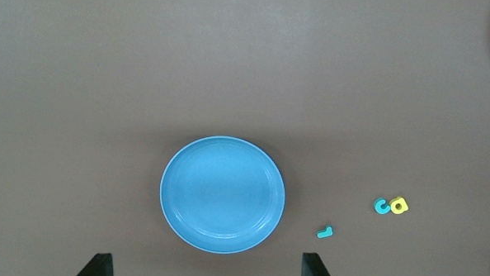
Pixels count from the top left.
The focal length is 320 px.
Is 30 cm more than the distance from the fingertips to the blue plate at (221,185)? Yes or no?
no
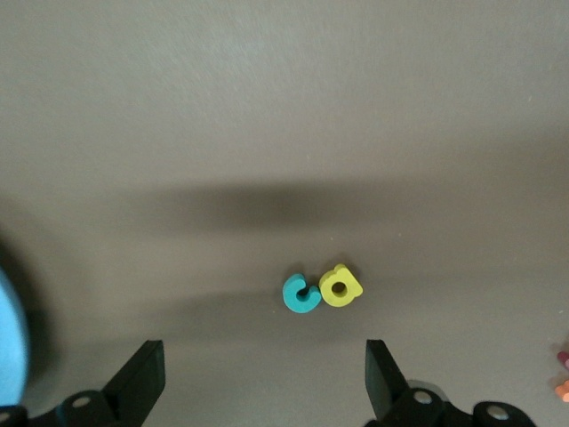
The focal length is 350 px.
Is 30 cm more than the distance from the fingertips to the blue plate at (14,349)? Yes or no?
yes
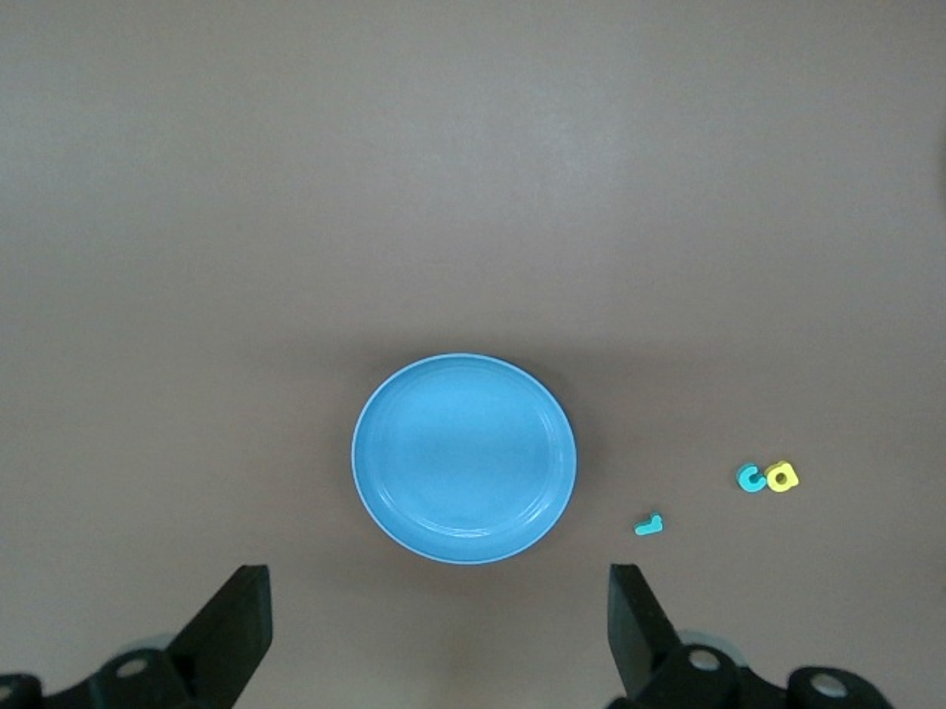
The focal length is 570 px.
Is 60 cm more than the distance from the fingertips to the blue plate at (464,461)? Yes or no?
yes
